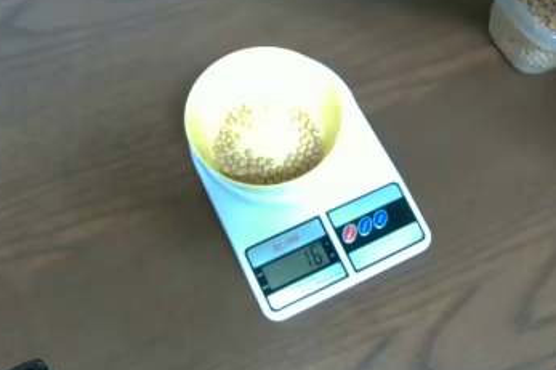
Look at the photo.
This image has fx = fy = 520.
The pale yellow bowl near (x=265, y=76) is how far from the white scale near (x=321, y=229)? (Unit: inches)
Around 5.2 in.

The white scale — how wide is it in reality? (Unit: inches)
About 6.0 in across.

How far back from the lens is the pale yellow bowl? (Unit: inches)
It's 16.6 in away.

